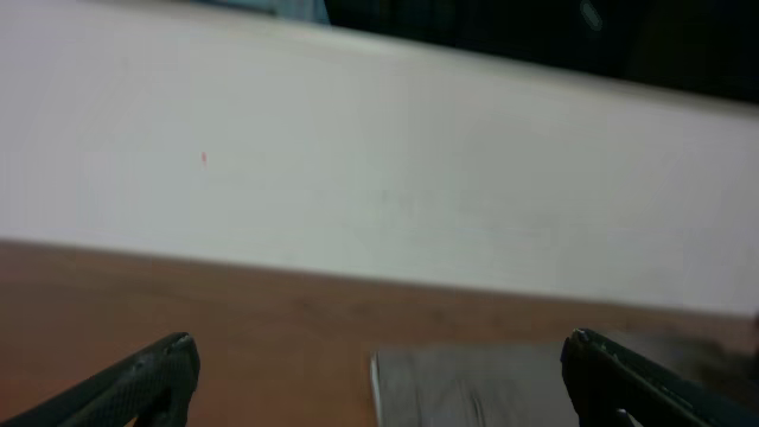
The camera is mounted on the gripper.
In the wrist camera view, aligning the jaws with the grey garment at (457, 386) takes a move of 84 mm right and 290 mm down.
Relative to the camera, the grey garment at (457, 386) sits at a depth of 431 mm.
